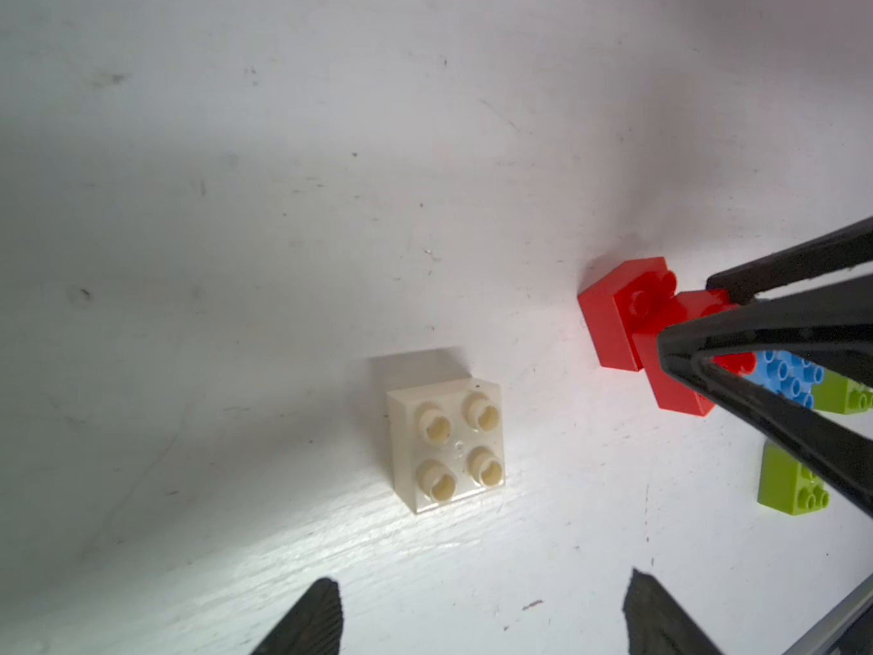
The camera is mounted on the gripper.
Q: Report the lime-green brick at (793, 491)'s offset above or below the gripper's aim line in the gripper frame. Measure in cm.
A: 8.1 down
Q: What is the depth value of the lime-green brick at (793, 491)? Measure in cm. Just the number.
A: 23.5
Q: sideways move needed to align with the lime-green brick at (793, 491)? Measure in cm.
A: 16.6 to the right
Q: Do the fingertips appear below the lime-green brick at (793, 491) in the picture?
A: yes
